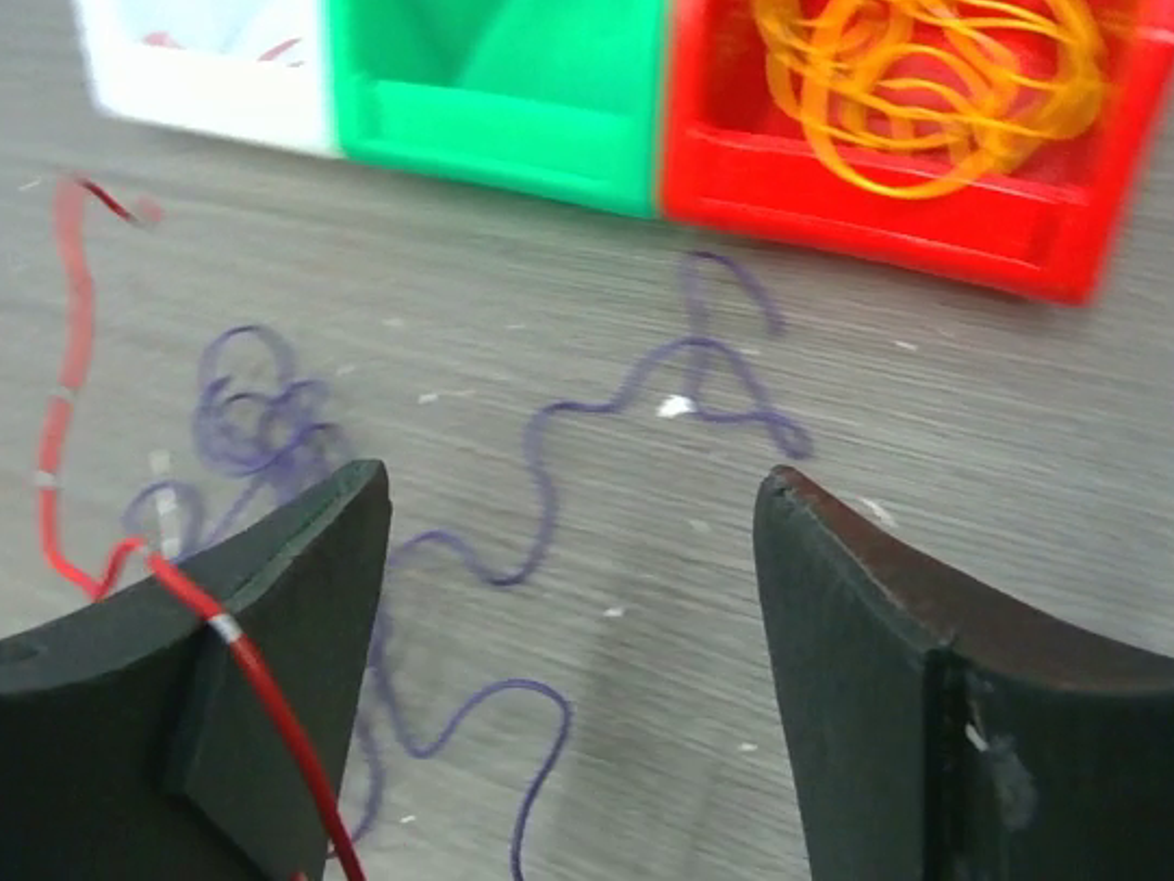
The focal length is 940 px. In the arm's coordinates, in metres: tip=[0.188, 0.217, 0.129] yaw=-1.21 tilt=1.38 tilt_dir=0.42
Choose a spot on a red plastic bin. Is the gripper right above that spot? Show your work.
Red plastic bin: at (1012, 235)
Going straight down, the gripper lands at: (698, 645)
Offset right in the picture ~ 0.093 m
Offset up in the picture ~ 0.088 m
Picture right, in the arm's axes = (cos(yaw), sin(yaw)) = (cos(-1.21), sin(-1.21)) = (0.353, -0.936)
Picture up, in the arm's axes = (-sin(yaw), cos(yaw)) = (0.936, 0.353)
Move = offset right * picture right + offset up * picture up = 0.093 * (0.353, -0.936) + 0.088 * (0.936, 0.353) = (0.115, -0.056) m
Goal = tip + move = (0.188, 0.217) + (0.115, -0.056) = (0.303, 0.161) m
Distance to move = sqrt(0.115**2 + (-0.056)**2) = 0.128 m
Lined up (within 0.02 m)? 0.128 >= 0.02, so no
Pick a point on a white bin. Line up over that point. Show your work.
White bin: at (194, 66)
Going straight down, the gripper lands at: (698, 645)
Offset right in the picture ~ -0.164 m
Offset up in the picture ~ 0.207 m
Picture right, in the arm's axes = (cos(yaw), sin(yaw)) = (cos(-1.21), sin(-1.21)) = (0.353, -0.936)
Picture up, in the arm's axes = (-sin(yaw), cos(yaw)) = (0.936, 0.353)
Move = offset right * picture right + offset up * picture up = -0.164 * (0.353, -0.936) + 0.207 * (0.936, 0.353) = (0.136, 0.227) m
Goal = tip + move = (0.188, 0.217) + (0.136, 0.227) = (0.324, 0.444) m
Distance to move = sqrt(0.136**2 + 0.227**2) = 0.265 m
Already lined up (within 0.02 m)? 0.265 >= 0.02, so no
